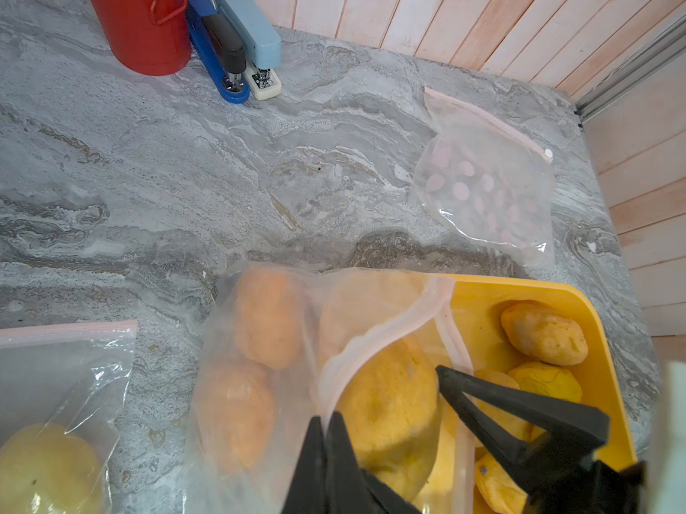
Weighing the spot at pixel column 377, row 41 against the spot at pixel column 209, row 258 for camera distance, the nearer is the spot at pixel column 209, row 258.
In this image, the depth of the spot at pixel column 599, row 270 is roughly 49.5 cm.
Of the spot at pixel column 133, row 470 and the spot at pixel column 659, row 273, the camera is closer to the spot at pixel column 133, row 470.
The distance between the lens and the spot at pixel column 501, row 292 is 35.6 cm.
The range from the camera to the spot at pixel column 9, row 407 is 21.7 cm.
